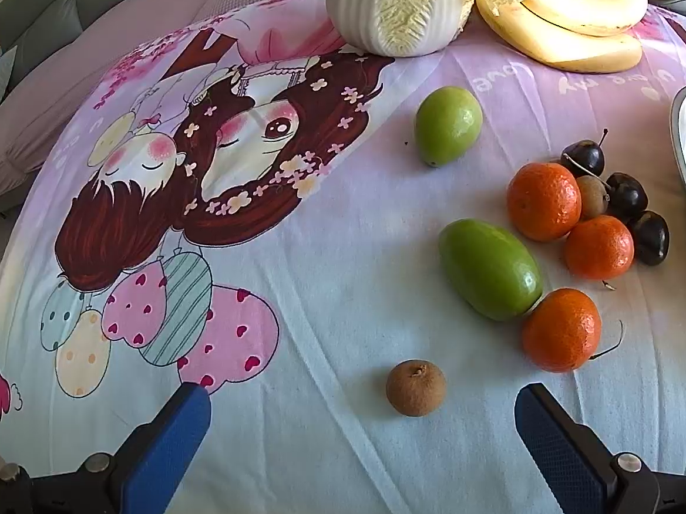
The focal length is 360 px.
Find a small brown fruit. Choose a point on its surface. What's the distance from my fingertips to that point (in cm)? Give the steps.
Where the fingertips would meet: pixel (360, 376), depth ≈ 13.1 cm
Small brown fruit: pixel (416, 386), depth ≈ 14.2 cm
Ahead = object depth − fingertip depth = 14.2 − 13.1 = 1.1 cm
Right of the fingertips ≈ 2.3 cm
Down from the fingertips ≈ 0.8 cm
Straight-line distance = √(ahead² + right² + down²) = √(1.1² + 2.3² + 0.8²) = 2.7 cm
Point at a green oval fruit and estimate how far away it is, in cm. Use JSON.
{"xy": [487, 264], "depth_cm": 14.8}
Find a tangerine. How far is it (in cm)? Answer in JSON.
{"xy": [543, 196], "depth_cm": 15.3}
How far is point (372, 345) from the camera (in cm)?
17.1
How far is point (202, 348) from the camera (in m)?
0.187
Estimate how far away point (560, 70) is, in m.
0.217
